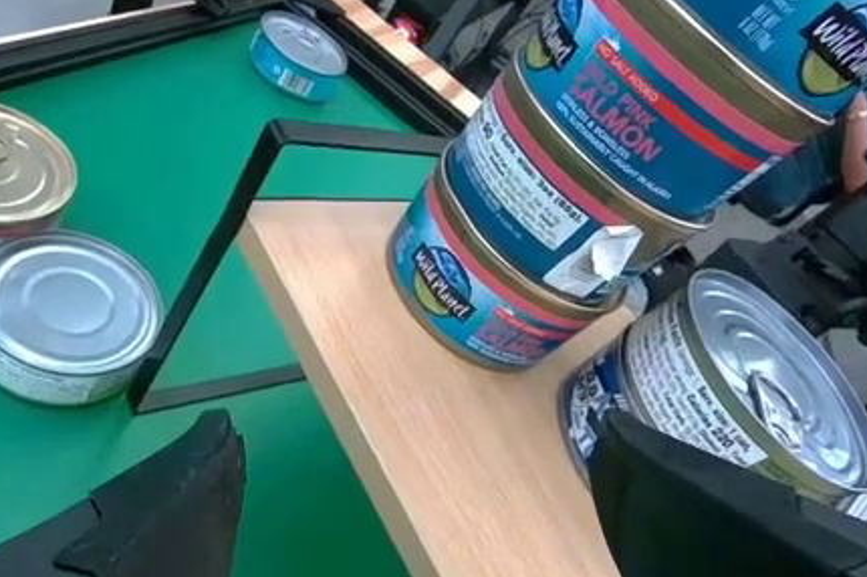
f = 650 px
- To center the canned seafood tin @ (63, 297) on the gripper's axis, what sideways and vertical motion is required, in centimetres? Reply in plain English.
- You'd move 15.1cm to the left and 3.5cm down.
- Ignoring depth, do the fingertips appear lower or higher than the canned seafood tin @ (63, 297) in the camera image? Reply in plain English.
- The fingertips are lower in the camera image.
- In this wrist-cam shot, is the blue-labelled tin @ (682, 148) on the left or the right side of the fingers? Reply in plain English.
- Right, that's it.
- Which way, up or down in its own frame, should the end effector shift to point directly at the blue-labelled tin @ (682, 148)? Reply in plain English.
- You'd move up.
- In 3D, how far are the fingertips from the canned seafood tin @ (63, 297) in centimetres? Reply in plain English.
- roughly 25.5cm
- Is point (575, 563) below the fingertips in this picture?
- Yes.
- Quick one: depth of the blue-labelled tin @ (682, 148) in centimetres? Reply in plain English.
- 17.4cm or so.
